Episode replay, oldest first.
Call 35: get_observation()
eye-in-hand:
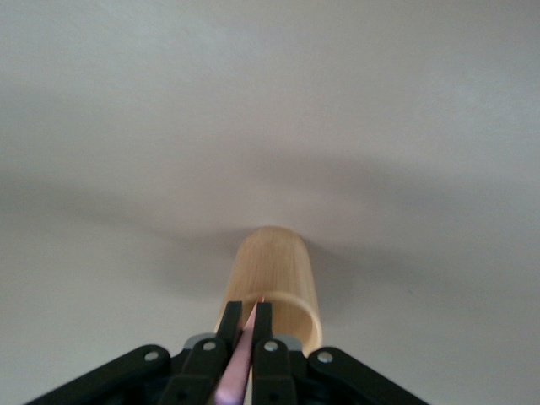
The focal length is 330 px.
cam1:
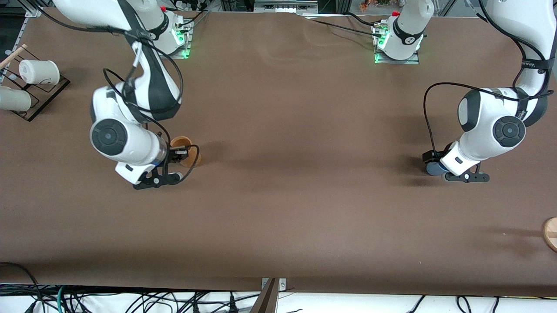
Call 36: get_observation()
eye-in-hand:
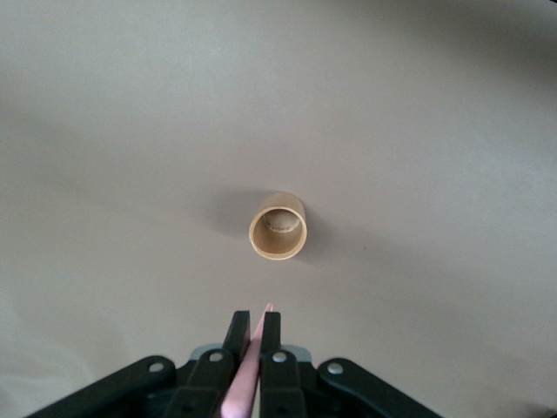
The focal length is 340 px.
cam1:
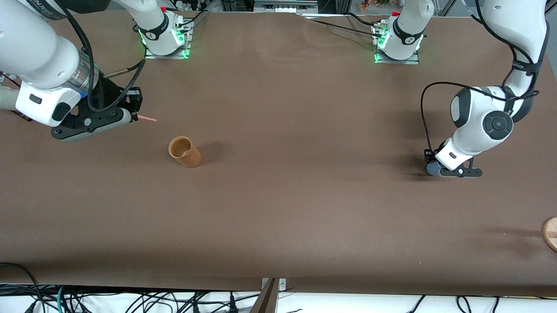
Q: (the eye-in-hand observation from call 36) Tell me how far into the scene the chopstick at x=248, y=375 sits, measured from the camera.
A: Roughly 4.5 inches.
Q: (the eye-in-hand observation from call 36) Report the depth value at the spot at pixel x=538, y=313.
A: Roughly 24.3 inches.
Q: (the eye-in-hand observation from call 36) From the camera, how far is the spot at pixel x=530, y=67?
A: Roughly 20.8 inches.
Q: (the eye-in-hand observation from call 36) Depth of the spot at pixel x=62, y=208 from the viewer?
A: Roughly 24.4 inches.
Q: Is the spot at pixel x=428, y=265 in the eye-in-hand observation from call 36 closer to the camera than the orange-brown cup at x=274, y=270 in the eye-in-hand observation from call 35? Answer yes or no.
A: No.
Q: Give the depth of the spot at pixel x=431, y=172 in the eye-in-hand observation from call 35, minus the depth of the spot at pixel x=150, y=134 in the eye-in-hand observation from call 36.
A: -9.9 inches.
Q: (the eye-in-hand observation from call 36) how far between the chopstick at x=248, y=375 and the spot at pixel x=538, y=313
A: Roughly 28.1 inches.
